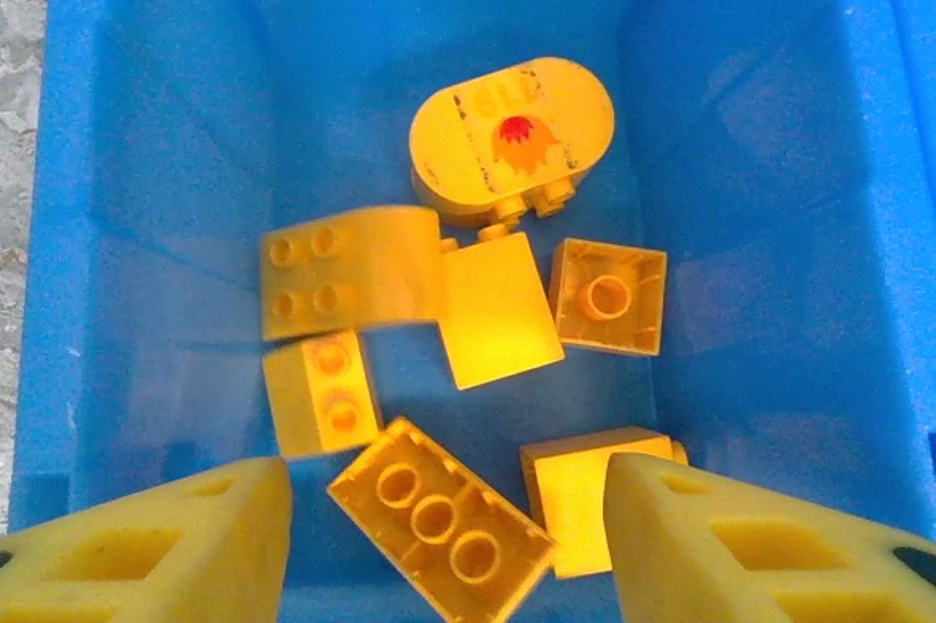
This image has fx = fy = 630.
is the blue bin at (254,29) close enough for the fingertips if they can only reach 9 cm? True or false?
false
Should a helper move the square yellow brick at (324,406) left or right, as seen here, to put it in line with the gripper?
right
The blue bin at (254,29) doesn't move. Which direction in the frame, up or down, does the square yellow brick at (324,406) have to travel to reach it?
up
